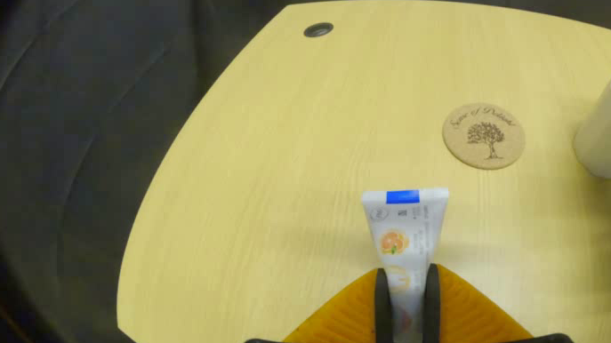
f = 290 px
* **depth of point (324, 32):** 605 millimetres
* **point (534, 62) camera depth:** 379 millimetres
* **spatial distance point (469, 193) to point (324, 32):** 528 millimetres
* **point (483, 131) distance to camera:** 355 millimetres
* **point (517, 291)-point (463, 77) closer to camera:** point (517, 291)
